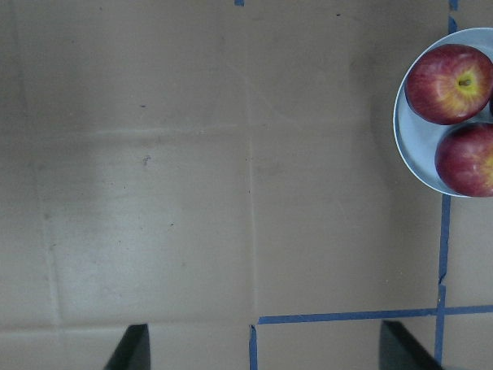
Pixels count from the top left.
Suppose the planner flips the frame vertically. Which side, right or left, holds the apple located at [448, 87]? right
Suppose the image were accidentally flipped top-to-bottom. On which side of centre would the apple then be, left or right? right
